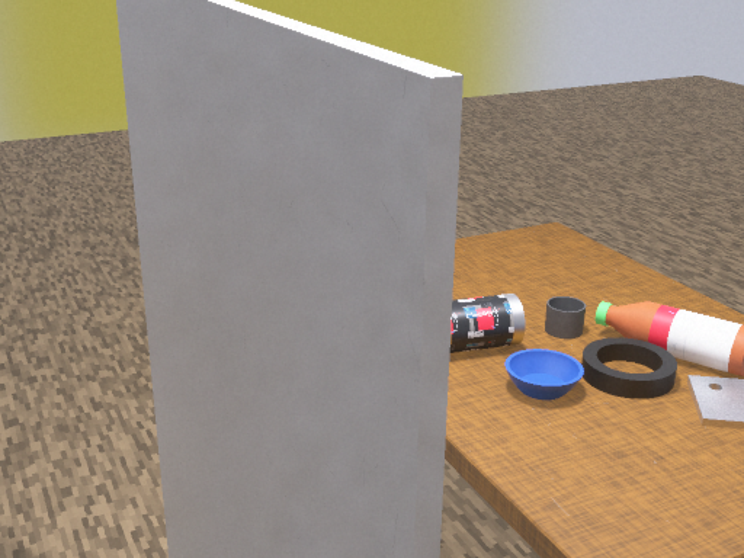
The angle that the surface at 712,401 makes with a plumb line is 90 degrees.
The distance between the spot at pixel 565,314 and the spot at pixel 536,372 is 0.118 meters.
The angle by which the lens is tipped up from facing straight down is 67 degrees.
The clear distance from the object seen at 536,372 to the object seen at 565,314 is 0.094 meters.
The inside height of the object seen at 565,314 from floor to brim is 0.036 meters.
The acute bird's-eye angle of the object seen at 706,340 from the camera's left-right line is 35 degrees.
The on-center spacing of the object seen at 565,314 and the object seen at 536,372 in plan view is 0.163 meters.
